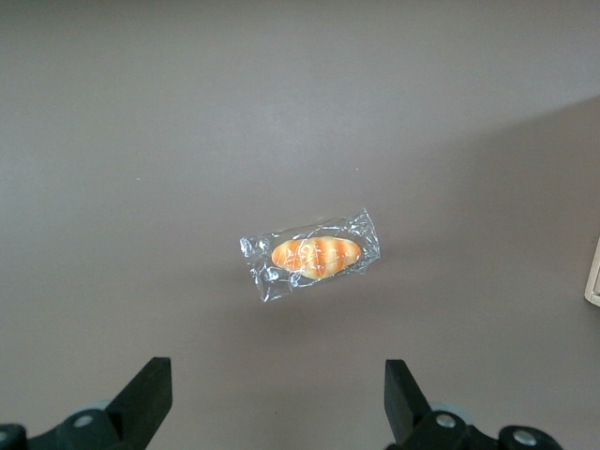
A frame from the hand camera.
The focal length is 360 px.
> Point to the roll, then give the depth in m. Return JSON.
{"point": [314, 256], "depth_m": 0.535}
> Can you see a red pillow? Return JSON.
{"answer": false}
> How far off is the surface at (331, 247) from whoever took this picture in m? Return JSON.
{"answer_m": 0.534}
